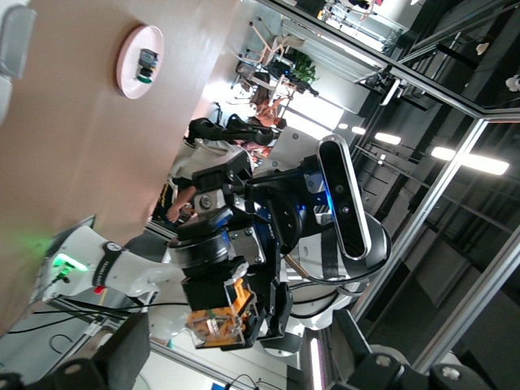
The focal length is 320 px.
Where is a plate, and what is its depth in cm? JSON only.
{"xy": [147, 36], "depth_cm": 71.4}
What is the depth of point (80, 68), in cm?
58.5
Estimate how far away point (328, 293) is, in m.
0.61
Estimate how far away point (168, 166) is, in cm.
140.7
